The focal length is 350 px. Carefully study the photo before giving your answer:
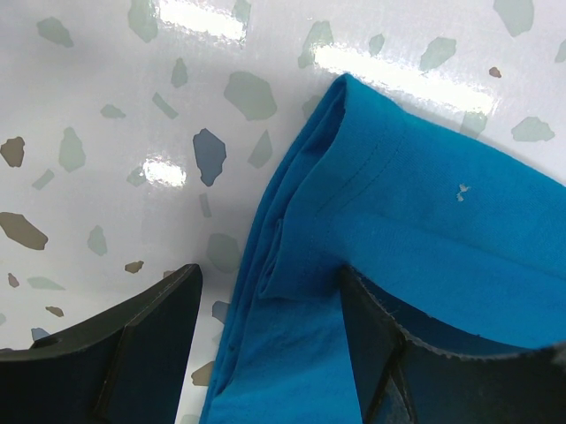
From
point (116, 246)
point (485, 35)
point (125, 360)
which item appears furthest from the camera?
point (116, 246)

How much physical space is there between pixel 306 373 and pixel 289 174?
0.327 ft

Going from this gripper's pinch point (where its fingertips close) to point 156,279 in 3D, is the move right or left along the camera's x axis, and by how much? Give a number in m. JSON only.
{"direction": "left", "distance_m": 0.050}

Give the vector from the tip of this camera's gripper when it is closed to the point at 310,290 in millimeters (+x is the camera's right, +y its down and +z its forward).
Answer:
(18, 9, 3)

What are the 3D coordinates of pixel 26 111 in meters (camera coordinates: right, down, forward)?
(-0.096, -0.038, 0.125)

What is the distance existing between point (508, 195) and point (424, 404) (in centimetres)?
10.8

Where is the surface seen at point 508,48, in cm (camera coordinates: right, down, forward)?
(7.9, -6.0, 12.3)

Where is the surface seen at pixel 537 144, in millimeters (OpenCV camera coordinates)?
(99, -28, 136)

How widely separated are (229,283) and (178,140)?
6.5 cm

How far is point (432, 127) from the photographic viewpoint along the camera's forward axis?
0.422 ft

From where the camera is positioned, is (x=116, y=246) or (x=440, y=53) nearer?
(x=440, y=53)

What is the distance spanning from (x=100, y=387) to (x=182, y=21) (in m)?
0.111

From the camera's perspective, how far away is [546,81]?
128 millimetres

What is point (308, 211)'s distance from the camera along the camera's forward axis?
13.8 cm

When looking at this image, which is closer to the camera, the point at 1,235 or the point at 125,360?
the point at 125,360

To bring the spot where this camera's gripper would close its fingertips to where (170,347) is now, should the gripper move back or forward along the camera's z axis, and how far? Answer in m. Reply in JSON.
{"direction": "back", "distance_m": 0.041}

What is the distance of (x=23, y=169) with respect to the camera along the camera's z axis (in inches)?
5.19

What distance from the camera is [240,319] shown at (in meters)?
0.157

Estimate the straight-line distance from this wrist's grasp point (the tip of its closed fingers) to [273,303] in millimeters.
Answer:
17

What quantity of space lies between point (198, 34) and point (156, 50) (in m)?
0.016

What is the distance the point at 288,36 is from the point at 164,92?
4.9cm

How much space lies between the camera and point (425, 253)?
148mm

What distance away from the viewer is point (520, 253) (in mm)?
150

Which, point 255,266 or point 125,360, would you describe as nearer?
point 125,360

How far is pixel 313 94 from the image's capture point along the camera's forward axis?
12.6 centimetres

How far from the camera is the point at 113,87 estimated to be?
0.123 m

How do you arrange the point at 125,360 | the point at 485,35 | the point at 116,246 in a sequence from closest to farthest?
the point at 125,360
the point at 485,35
the point at 116,246
